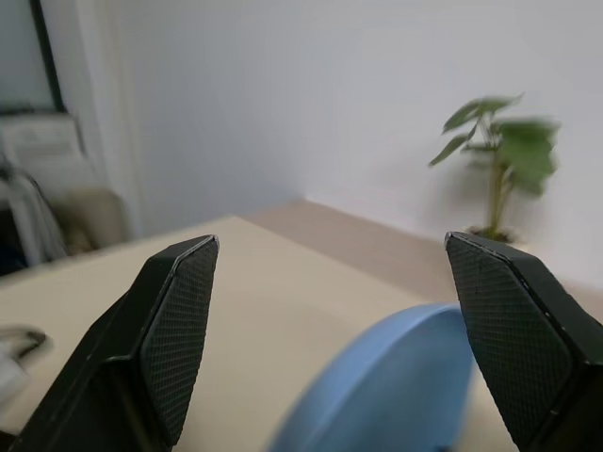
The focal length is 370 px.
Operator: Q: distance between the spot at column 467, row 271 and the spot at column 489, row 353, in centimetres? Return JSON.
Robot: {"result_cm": 2.0}
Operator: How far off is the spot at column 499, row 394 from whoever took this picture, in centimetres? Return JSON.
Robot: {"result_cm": 7.6}
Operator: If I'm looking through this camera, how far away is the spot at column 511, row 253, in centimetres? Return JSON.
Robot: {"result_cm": 7.8}
